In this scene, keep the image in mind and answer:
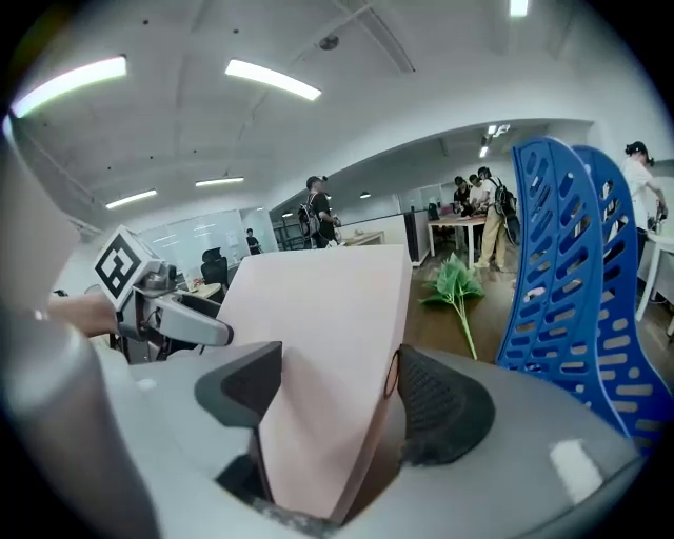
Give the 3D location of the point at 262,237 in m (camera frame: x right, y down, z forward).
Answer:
(-2.633, -0.988, 4.999)

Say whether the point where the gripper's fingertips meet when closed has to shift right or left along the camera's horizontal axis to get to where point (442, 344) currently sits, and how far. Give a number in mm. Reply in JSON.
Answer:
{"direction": "right", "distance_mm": 199}

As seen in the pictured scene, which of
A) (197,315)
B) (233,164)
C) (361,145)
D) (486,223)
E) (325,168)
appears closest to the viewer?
(197,315)

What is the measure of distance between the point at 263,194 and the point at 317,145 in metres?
2.87

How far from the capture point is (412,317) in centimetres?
36.1

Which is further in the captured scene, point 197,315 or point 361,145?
point 361,145

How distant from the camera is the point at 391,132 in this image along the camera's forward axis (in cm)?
201.1

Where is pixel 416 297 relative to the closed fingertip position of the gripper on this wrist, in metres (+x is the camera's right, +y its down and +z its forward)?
(0.230, 0.038, 0.334)

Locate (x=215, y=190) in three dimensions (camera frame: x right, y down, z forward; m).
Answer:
(-3.642, -2.227, 3.644)

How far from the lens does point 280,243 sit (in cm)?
532.4

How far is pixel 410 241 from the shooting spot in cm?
254.9

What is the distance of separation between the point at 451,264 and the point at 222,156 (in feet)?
16.48

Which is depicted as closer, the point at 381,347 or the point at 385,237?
the point at 381,347

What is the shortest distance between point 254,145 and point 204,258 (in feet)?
10.78

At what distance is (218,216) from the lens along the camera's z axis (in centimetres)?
385.0

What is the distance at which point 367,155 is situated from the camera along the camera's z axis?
7.900ft

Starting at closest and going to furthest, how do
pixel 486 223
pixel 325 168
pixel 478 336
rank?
pixel 478 336
pixel 486 223
pixel 325 168

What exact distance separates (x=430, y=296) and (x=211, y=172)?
5601 millimetres

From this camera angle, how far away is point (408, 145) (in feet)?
6.75

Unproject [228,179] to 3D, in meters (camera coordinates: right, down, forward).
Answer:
(-2.651, -2.050, 2.998)

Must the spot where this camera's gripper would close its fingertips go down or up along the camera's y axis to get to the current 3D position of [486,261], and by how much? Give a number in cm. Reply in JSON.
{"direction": "up", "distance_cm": 12.7}

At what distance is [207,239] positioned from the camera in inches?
143.90

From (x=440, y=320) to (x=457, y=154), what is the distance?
5.95 meters

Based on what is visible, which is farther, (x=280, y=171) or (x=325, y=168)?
(x=280, y=171)

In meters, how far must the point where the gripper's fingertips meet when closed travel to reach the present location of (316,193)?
1.96

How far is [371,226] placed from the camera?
283.4 cm

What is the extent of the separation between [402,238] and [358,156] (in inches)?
65.52
